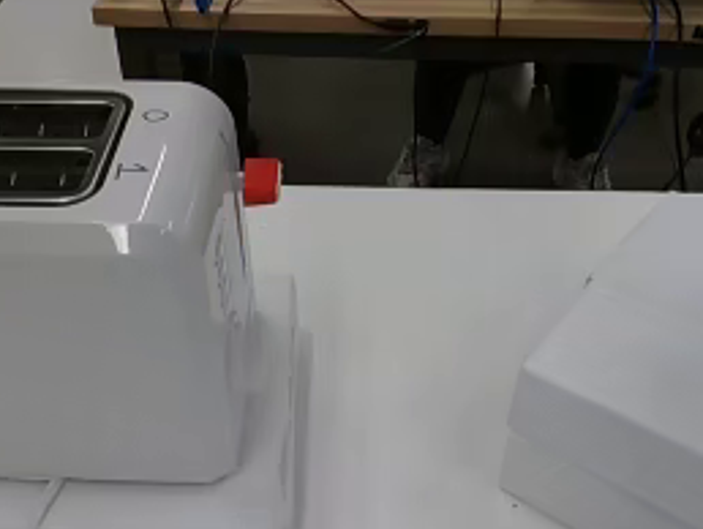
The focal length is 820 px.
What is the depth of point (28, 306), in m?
0.395
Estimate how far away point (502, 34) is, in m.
1.222
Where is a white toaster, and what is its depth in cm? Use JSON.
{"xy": [42, 271], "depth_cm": 38.1}
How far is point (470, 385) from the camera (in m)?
0.594
